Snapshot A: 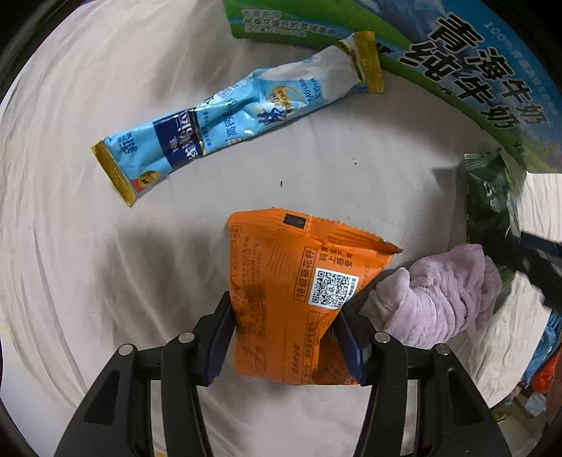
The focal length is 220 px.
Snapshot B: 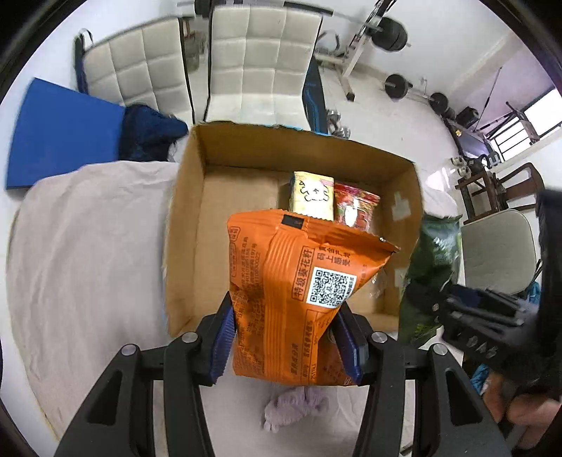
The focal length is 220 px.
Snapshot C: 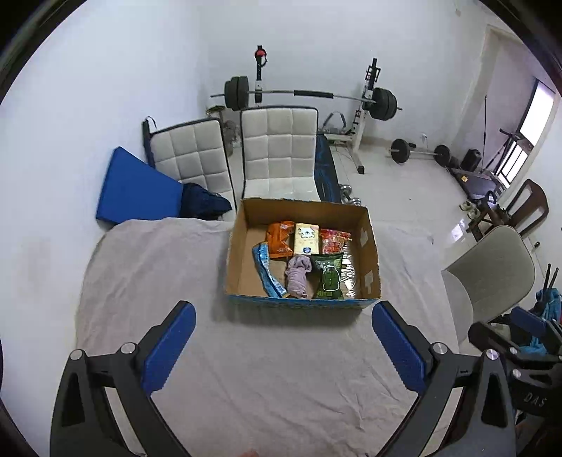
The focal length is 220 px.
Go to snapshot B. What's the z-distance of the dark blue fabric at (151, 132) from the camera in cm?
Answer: about 57.9 cm
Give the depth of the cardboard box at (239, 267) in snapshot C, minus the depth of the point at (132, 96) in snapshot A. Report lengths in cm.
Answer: 41.0 cm
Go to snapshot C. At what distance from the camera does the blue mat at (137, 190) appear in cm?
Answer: about 71.4 cm
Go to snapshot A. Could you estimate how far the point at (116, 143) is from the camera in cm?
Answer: about 8.8 cm
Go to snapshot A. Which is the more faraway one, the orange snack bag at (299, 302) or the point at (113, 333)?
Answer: the point at (113, 333)
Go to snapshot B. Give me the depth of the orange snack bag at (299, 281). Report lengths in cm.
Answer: about 9.2 cm
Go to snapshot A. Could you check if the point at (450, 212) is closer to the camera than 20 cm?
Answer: yes
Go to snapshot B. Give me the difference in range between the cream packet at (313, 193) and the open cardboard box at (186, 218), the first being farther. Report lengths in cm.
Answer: about 4.3 cm
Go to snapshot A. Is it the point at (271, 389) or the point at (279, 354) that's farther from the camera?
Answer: the point at (271, 389)
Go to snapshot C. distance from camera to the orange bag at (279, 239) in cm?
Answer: about 57.7 cm
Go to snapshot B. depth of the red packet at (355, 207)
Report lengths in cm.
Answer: about 33.0 cm
